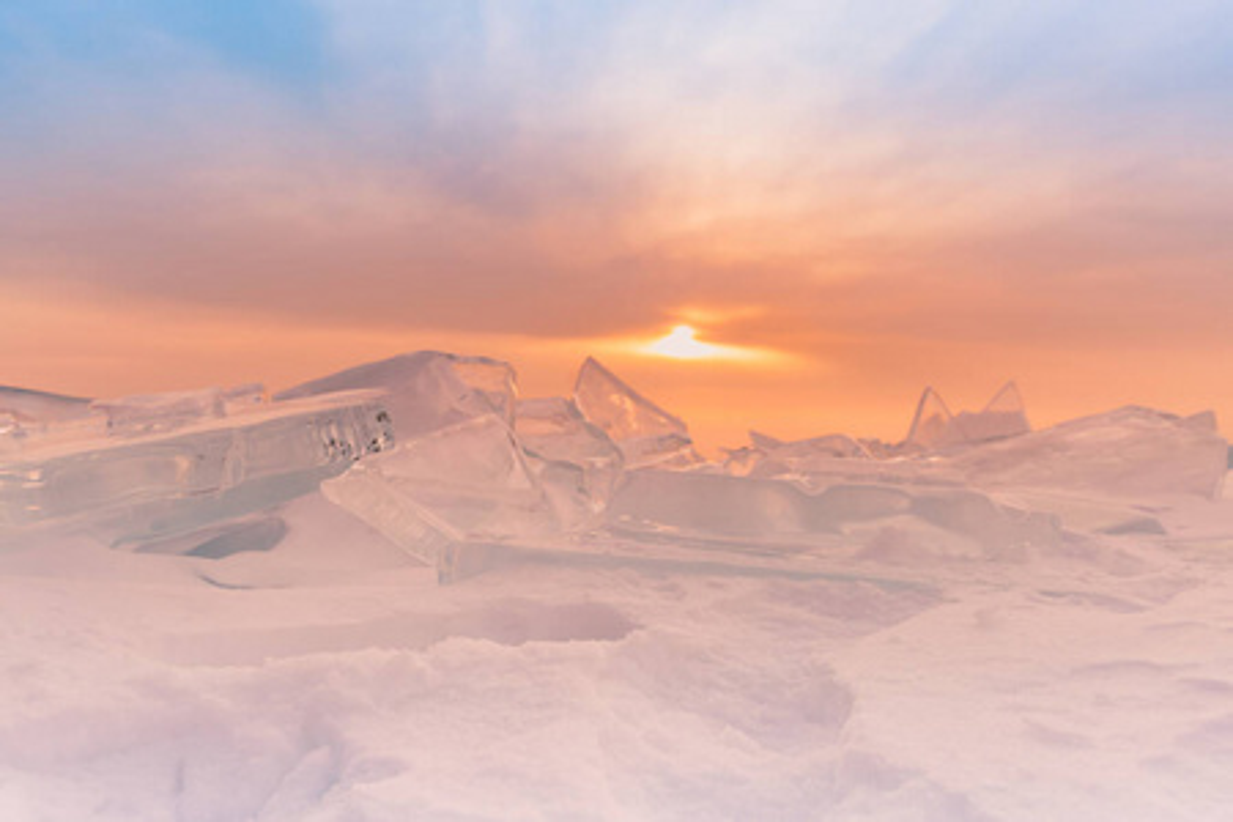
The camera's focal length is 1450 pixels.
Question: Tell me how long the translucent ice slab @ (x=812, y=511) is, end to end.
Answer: ~3.3 ft

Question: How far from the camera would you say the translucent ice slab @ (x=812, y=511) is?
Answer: ~11.0 ft

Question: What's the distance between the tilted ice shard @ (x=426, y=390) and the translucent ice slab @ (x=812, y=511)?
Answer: ~4.5 ft

